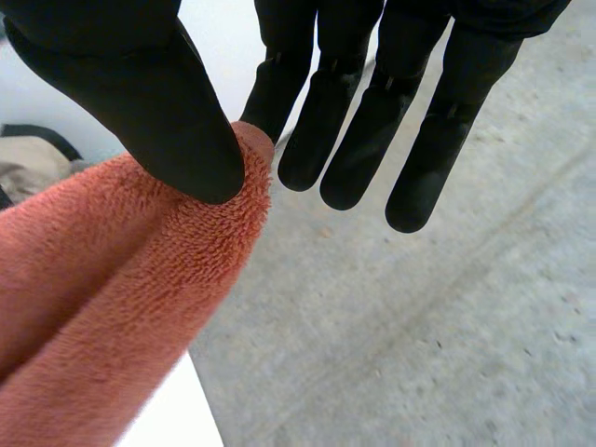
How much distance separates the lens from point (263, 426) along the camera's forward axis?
0.673 m

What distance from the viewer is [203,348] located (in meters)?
0.814

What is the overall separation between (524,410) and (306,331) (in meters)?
0.371

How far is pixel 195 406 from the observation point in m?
0.698

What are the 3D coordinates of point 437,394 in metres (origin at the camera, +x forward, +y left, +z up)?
(0.578, -0.226, -0.276)

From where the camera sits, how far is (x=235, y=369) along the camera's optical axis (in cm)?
75.6

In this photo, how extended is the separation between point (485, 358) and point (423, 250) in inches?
8.37

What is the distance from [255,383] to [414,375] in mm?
306

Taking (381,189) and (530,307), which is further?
(381,189)

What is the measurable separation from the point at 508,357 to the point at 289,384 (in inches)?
14.84

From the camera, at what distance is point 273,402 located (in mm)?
686

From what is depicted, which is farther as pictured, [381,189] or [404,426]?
[381,189]

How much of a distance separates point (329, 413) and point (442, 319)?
25.5 cm

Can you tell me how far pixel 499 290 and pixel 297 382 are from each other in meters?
0.392

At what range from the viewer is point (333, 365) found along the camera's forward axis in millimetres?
669

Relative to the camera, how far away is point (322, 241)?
807 millimetres

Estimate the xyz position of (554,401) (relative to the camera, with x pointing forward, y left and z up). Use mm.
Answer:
(515, -368, -257)

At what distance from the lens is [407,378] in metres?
0.607

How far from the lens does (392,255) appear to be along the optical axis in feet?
2.363

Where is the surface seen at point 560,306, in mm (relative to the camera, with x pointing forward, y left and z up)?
(564, -412, -134)
